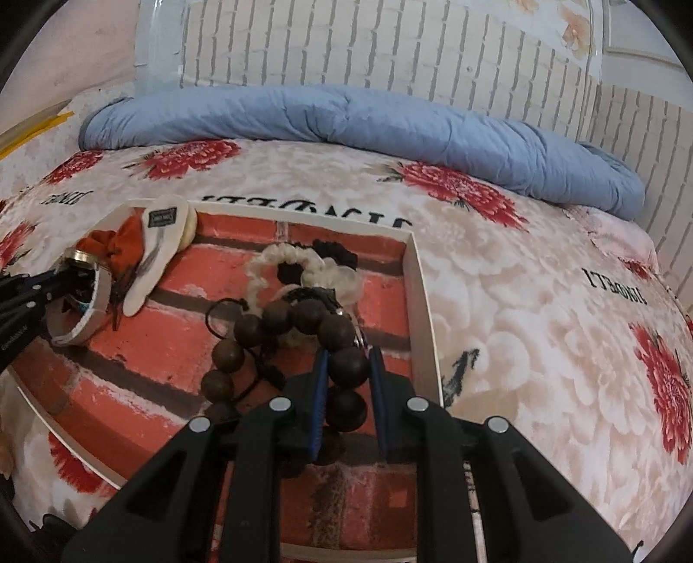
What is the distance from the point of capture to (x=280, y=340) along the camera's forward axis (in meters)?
0.163

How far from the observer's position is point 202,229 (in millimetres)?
242

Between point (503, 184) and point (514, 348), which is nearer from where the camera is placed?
point (514, 348)

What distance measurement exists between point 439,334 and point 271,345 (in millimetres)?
124

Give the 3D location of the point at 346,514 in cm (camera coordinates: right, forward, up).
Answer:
(0.0, 9.5, -11.2)

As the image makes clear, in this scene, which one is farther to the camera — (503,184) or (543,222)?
(503,184)

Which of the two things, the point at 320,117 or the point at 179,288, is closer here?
the point at 179,288

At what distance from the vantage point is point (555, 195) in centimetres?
51.9

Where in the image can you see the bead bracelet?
(303,321)

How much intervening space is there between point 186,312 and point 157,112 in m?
0.748

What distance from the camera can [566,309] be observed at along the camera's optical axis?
0.226 meters

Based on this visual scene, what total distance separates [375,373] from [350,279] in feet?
0.341

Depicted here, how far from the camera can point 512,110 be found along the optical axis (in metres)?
0.745

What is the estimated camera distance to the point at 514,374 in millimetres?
167

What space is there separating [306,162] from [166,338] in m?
0.393

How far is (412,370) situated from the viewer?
163mm

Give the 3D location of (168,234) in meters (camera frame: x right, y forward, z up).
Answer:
(-0.158, 0.195, 0.044)

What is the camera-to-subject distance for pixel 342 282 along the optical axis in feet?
0.611
